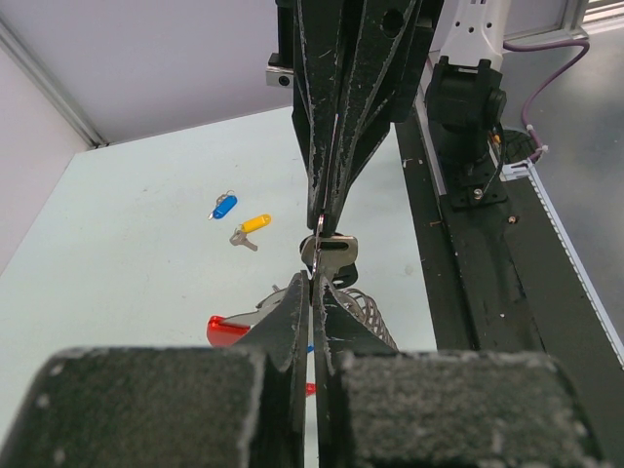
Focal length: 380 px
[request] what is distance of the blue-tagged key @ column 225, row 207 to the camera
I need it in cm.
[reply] roughly 61.8 cm
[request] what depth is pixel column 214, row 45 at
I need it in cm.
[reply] roughly 73.9 cm
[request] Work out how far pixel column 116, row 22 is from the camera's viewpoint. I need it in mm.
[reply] roughly 709 mm
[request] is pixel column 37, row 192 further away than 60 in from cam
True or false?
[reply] false
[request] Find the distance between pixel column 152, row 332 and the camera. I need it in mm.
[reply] roughly 508 mm
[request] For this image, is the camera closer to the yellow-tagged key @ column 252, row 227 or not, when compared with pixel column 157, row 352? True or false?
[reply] false
